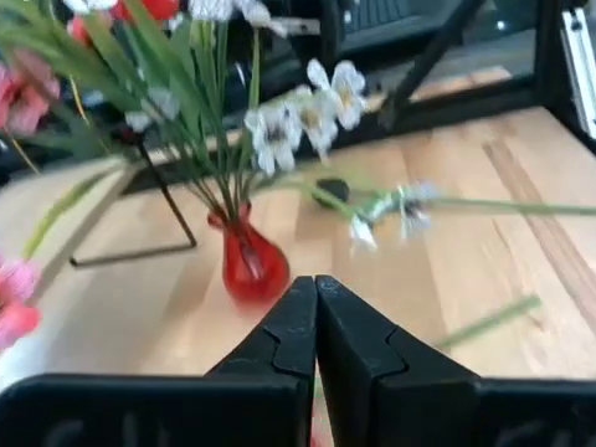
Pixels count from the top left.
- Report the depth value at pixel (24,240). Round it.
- 34 centimeters
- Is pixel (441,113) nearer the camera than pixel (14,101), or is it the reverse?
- pixel (14,101)
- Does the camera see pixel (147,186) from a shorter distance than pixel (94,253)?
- no
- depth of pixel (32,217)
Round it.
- 37 centimeters
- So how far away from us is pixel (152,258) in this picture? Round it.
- 53 centimeters
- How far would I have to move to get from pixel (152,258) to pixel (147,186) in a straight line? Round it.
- 22 centimeters
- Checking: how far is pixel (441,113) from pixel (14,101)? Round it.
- 55 centimeters
